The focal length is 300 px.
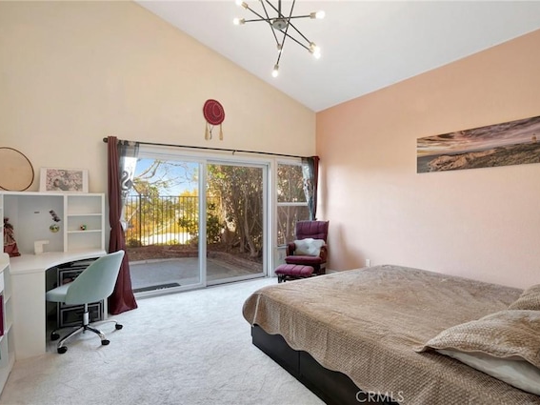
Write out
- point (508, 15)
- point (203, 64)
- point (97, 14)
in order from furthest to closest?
point (203, 64), point (97, 14), point (508, 15)

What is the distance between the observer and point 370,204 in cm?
449

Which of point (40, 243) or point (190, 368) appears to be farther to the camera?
point (40, 243)

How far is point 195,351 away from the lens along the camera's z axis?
101 inches

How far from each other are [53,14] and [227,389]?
4238 mm

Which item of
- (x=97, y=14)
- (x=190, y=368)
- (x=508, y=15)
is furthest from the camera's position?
(x=97, y=14)

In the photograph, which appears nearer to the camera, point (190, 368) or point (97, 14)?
point (190, 368)

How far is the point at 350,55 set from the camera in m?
3.78

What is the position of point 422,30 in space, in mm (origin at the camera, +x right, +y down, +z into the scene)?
(1602, -1806, 3168)

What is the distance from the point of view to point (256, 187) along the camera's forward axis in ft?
16.6

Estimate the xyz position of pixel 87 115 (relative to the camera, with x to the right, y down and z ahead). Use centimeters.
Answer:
(-218, -103, 349)

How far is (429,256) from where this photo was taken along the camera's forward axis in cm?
375

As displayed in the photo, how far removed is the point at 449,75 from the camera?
3534mm

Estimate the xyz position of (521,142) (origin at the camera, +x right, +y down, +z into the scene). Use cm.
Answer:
(248, -59, 300)

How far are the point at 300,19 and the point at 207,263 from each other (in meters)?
3.45

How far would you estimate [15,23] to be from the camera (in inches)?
123

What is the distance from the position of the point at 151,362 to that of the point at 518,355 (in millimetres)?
2377

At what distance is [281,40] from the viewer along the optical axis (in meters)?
3.77

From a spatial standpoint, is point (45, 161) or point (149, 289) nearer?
point (45, 161)

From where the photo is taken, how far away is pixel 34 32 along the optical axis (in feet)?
10.5

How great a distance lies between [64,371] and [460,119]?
4537mm

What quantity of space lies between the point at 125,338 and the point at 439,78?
176 inches

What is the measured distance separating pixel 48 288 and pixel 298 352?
111 inches
